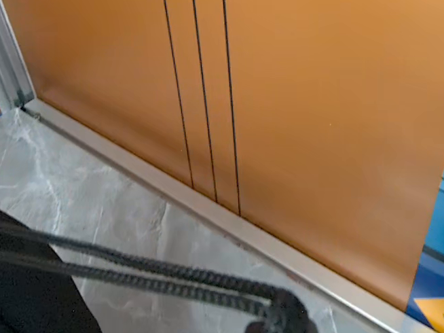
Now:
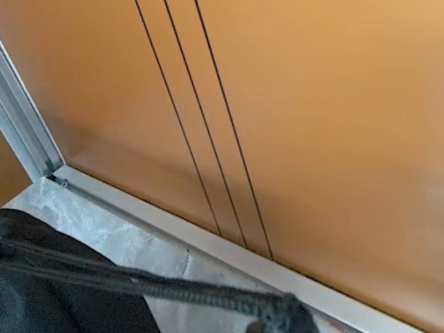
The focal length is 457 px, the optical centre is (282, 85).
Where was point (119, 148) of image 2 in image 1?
[104, 95]
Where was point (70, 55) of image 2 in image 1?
[71, 2]
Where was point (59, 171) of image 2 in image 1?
[30, 104]
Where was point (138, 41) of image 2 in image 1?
[152, 9]
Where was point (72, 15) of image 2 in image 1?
out of view
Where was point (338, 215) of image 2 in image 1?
[311, 189]
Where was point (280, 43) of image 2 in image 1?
[295, 46]
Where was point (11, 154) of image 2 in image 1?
out of view
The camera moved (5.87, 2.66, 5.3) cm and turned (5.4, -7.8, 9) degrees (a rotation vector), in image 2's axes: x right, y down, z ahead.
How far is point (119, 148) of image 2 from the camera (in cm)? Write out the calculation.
Match in image 1: (104, 95)
Lens distortion: small, but non-square pixels can throw off triangulation
Estimated depth ≈ 55.2 cm
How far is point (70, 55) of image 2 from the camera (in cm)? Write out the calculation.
Match in image 1: (71, 2)
Lens distortion: small, but non-square pixels can throw off triangulation
Estimated depth ≈ 50.1 cm
